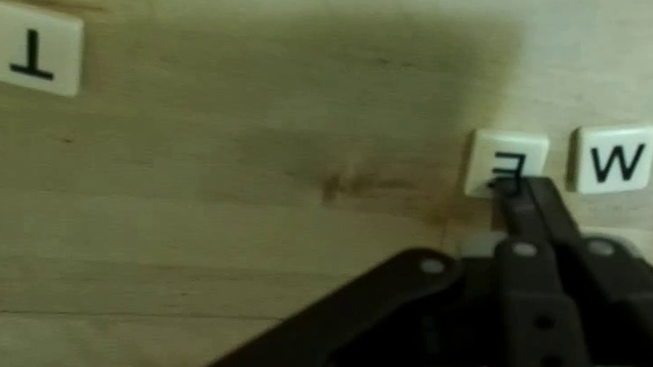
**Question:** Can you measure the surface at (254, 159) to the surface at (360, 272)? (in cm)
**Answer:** 4.7 centimetres

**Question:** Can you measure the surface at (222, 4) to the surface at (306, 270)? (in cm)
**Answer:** 8.0 centimetres

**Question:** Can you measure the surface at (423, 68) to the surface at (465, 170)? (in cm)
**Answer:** 3.1 centimetres

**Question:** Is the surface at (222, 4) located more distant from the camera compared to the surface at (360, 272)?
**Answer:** no

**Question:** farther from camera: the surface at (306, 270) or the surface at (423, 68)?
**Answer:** the surface at (306, 270)

